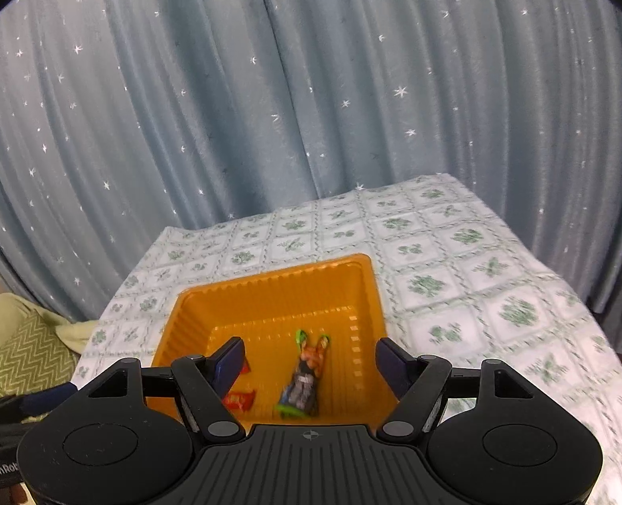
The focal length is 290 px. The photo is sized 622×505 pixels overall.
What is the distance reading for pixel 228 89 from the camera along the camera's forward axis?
65.7 cm

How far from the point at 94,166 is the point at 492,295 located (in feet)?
3.19

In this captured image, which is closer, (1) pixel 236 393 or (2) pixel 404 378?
(2) pixel 404 378

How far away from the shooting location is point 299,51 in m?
0.54

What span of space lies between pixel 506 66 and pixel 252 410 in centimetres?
92.7

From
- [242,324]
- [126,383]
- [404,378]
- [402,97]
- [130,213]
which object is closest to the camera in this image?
[126,383]

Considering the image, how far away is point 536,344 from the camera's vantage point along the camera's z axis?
0.26m

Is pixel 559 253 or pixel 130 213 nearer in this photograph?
pixel 130 213

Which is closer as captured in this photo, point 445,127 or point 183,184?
point 445,127

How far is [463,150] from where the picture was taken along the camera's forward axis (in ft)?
2.31

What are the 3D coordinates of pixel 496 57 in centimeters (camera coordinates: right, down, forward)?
(48.1, -52.2, 54.2)

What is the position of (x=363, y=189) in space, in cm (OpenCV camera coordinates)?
(13.3, -16.3, 75.1)

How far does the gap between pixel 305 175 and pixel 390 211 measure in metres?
0.23

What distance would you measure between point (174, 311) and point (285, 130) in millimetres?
460

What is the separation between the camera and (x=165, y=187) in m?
0.72

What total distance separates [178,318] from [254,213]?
479 mm

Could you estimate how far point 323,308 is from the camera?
39.3 cm

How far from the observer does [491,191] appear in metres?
0.77

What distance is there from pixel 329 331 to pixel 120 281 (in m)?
0.84

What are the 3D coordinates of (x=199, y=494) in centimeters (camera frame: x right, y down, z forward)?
(-1.9, 3.9, 3.4)

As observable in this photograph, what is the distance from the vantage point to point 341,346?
34.4cm

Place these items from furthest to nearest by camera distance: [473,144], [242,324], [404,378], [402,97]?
[473,144]
[402,97]
[242,324]
[404,378]

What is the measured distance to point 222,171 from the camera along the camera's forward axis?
74.7 cm
